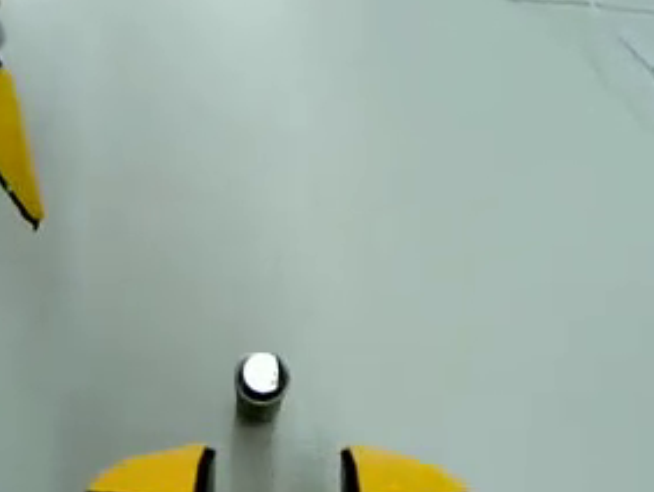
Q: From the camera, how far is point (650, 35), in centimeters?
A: Roughly 37.0 cm.
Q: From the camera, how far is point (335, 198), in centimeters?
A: Roughly 22.6 cm.
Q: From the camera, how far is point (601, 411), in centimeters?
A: Roughly 19.7 cm.
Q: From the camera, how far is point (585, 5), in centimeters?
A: Roughly 36.6 cm.
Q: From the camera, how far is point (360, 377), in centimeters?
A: Roughly 19.0 cm.
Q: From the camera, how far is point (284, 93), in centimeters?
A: Roughly 25.2 cm.
